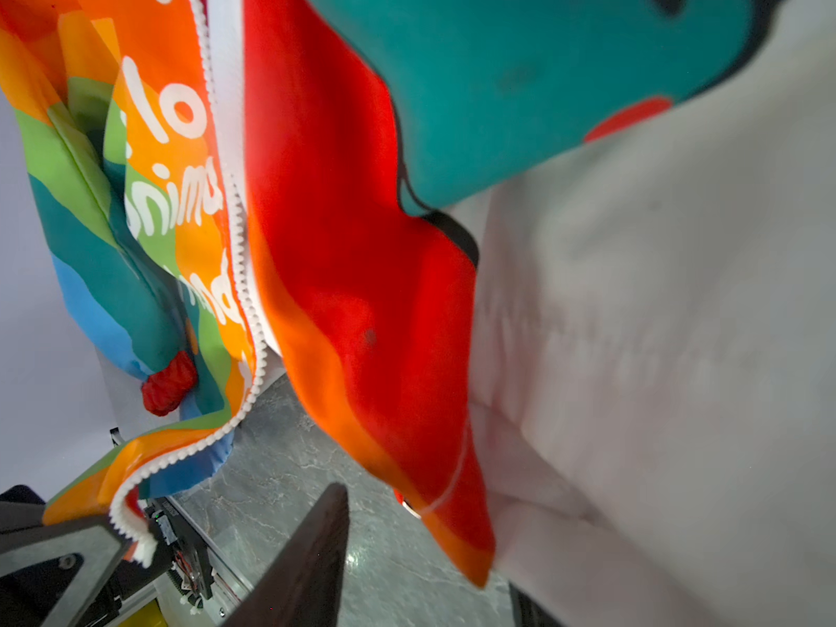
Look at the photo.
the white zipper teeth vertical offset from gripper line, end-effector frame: 0.058 m down
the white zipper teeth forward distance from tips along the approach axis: 0.033 m
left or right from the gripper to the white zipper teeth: Left
